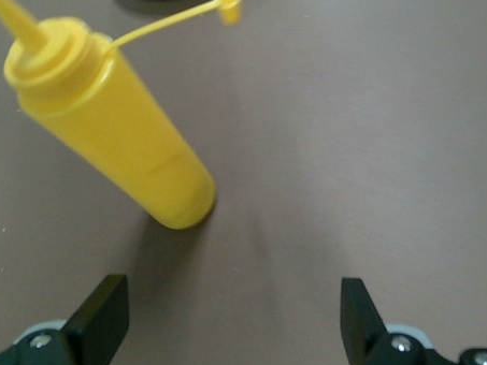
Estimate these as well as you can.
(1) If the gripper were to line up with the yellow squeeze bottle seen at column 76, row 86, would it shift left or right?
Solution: left
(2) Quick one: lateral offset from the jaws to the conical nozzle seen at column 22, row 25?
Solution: left 7.9cm
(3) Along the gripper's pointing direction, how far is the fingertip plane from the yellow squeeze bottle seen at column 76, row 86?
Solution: 1.0cm
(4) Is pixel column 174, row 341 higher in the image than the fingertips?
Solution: no
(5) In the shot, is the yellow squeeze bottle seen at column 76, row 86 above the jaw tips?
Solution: yes
